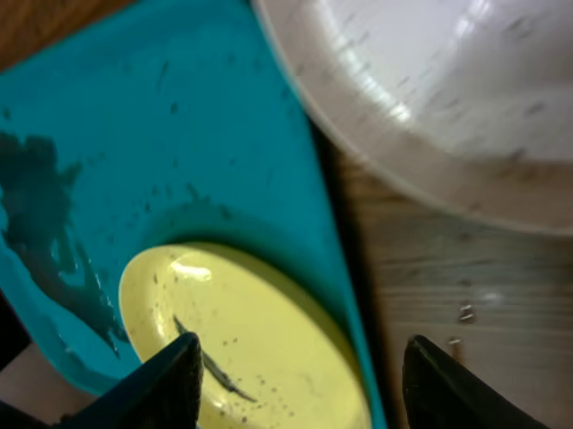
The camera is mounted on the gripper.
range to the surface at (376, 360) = 20.7 centimeters
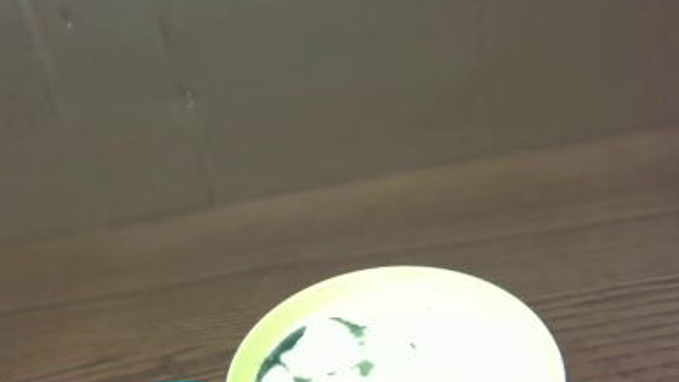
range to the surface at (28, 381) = 40.9 centimeters
